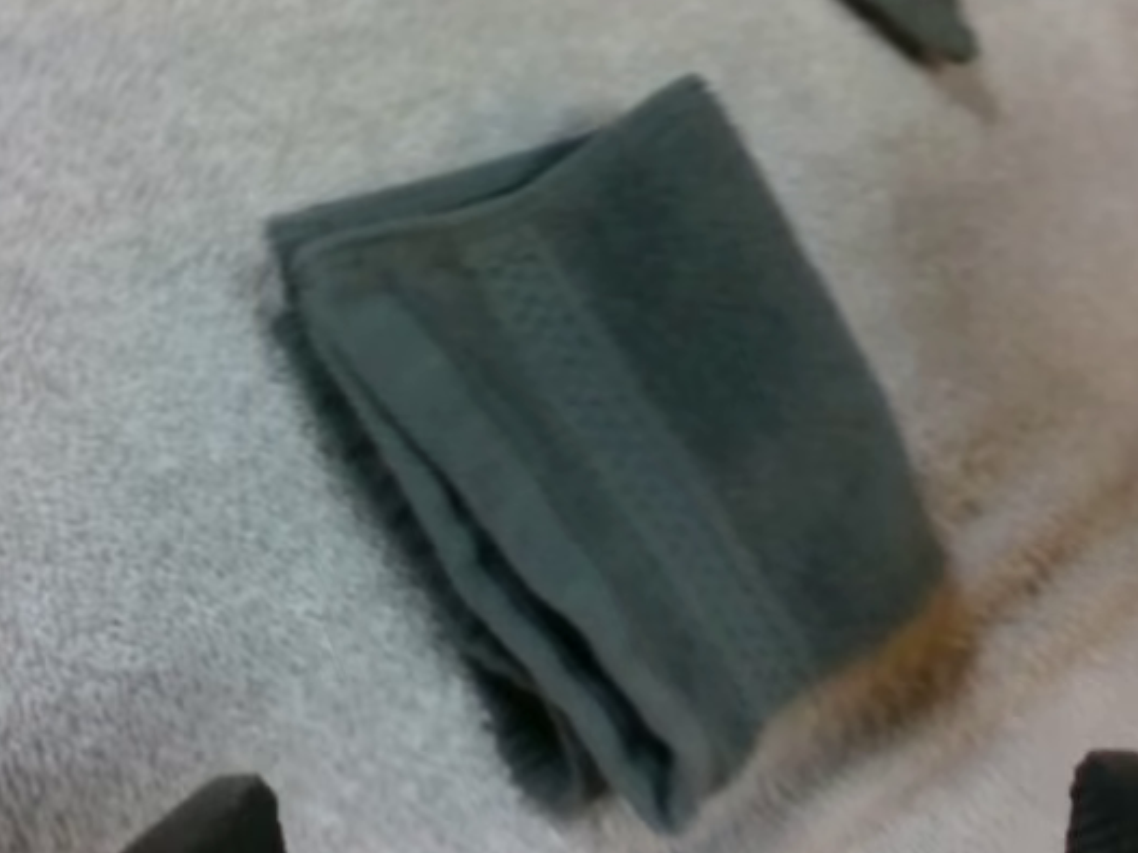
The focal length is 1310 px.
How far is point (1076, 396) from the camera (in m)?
0.451
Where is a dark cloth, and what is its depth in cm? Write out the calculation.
Pixel: (586, 346)
Endpoints: (489, 165), (766, 719)
Size in pixels = √((766 - 489)² + (719 - 165)²) = 619 px
Real size ≈ 15.3 cm
Distance from the camera = focal length · real size / size in pixels = 1310 · 15.3 / 619 = 32.4 cm
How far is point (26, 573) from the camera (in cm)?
24.8
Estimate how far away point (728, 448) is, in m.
0.328
